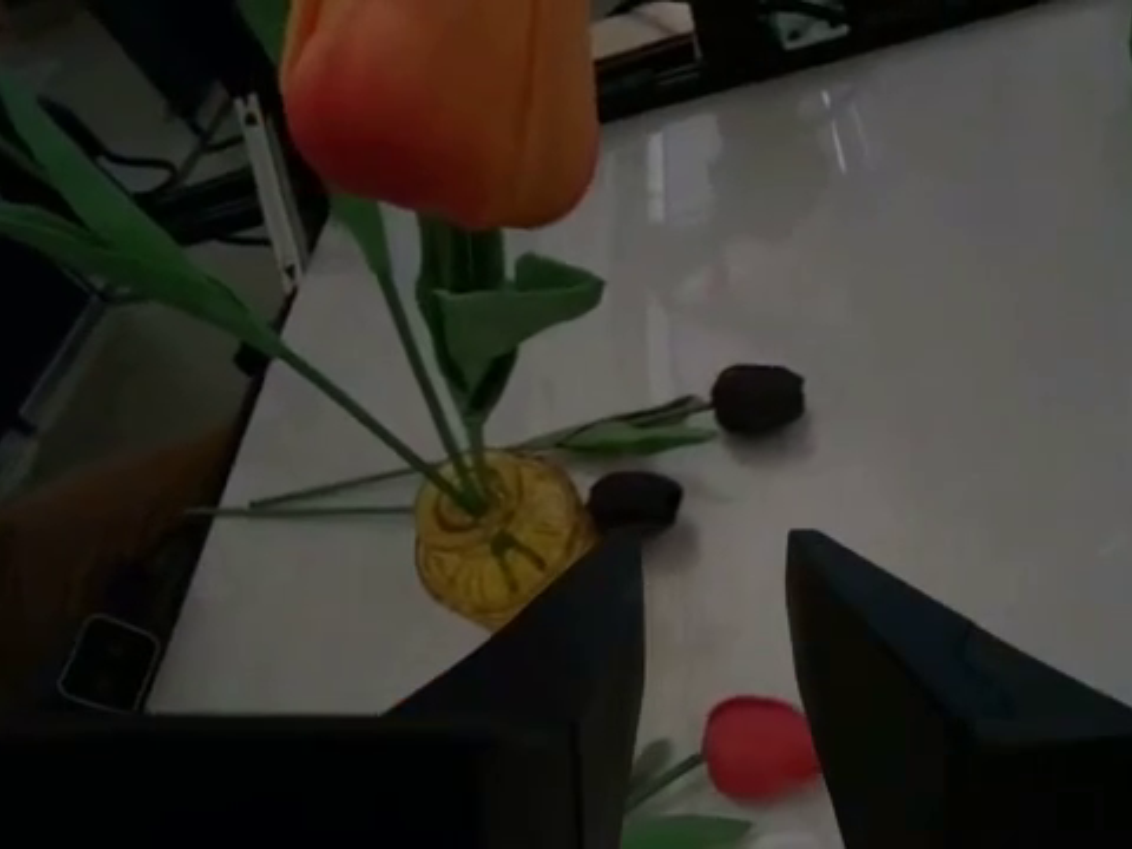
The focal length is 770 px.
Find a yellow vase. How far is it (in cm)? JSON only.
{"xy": [491, 557], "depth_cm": 28.4}
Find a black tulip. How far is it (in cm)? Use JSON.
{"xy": [760, 390], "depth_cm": 37.2}
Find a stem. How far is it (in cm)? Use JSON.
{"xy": [692, 762], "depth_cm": 29.9}
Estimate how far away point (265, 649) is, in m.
0.401
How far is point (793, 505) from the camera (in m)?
0.361
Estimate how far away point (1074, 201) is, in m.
0.421
